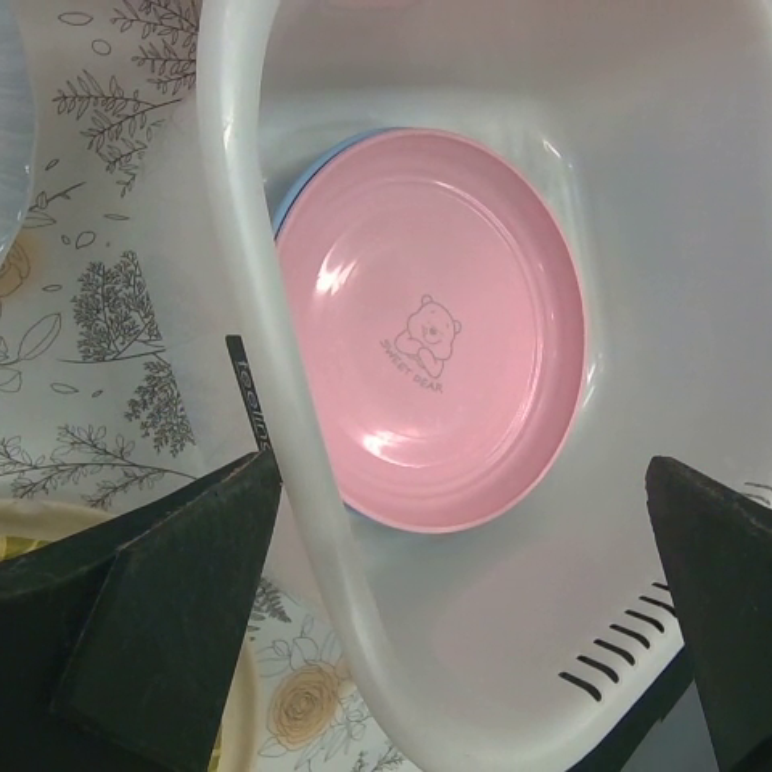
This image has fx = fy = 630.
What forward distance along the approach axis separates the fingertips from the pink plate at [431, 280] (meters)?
0.175 meters.
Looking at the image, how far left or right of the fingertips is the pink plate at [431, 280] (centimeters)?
Left 1.8 centimeters.
